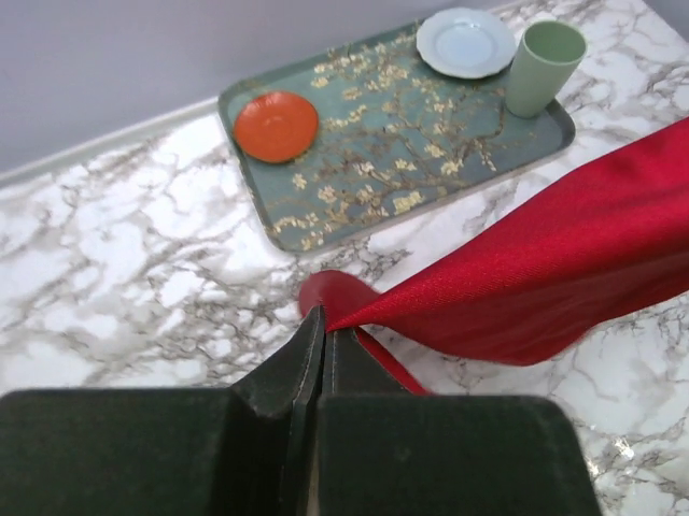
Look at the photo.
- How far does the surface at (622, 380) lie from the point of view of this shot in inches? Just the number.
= 18.3
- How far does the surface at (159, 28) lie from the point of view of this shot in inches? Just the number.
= 20.6
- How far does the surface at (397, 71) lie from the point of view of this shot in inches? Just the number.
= 25.1
